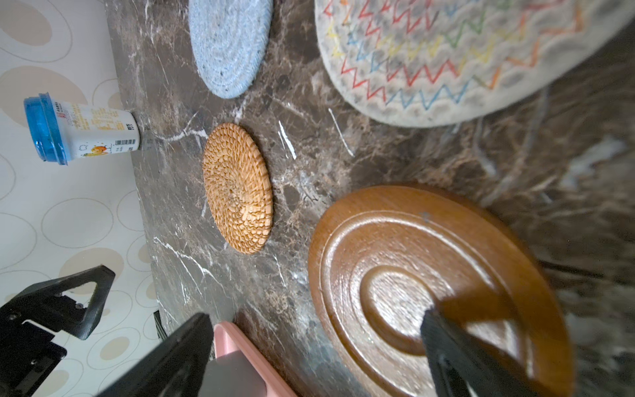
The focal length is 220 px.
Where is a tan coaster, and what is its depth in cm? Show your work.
Position in the image: (234, 170)
Edges: (226, 123), (249, 253)
Span in pixels = sqrt((249 - 226)^2 + (253 - 123)^2) = 132 px
Real span ≈ 10.3 cm
Depth = focal length * real span / span in pixels = 220 * 10.3 / 132 = 17.2 cm
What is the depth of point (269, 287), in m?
0.192
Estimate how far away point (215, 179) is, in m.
0.208
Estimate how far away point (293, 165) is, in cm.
14.5
